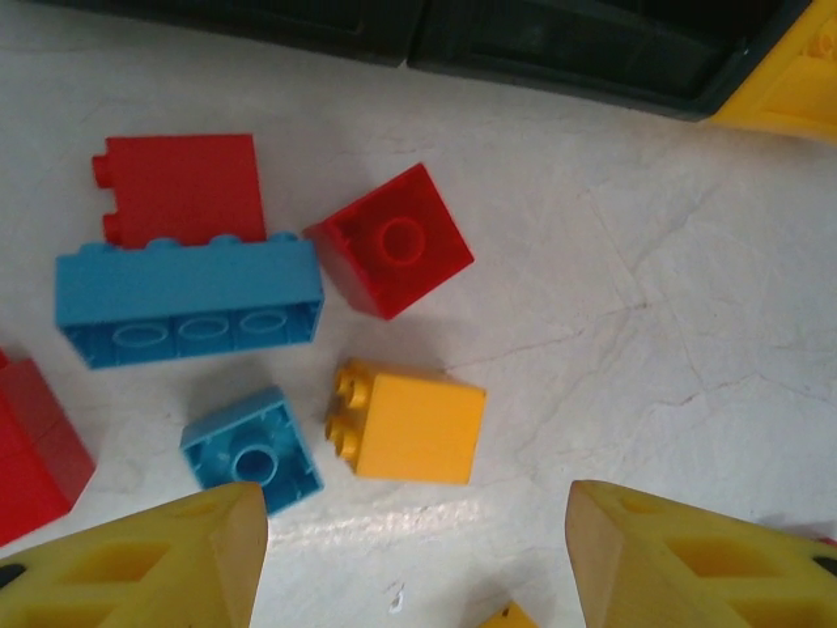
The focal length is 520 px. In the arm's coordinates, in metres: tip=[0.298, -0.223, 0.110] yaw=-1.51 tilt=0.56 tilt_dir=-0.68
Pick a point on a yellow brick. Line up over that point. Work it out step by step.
Yellow brick: pixel (412, 421)
Spot straight below the gripper: (309, 407)
Offset right in the picture ~ 0.025 m
Offset up in the picture ~ -0.001 m
Picture right, in the arm's axes = (cos(yaw), sin(yaw)) = (cos(-1.51), sin(-1.51)) = (0.061, -0.998)
Picture up, in the arm's axes = (-sin(yaw), cos(yaw)) = (0.998, 0.061)
Move = offset right * picture right + offset up * picture up = 0.025 * (0.061, -0.998) + (-0.001) * (0.998, 0.061) = (0.001, -0.025) m
Target = tip + move = (0.298, -0.223) + (0.001, -0.025) = (0.299, -0.248) m
Length of the move = sqrt(0.001**2 + (-0.025)**2) = 0.025 m
Lined up already (within 0.02 m)? 0.025 >= 0.02, so no
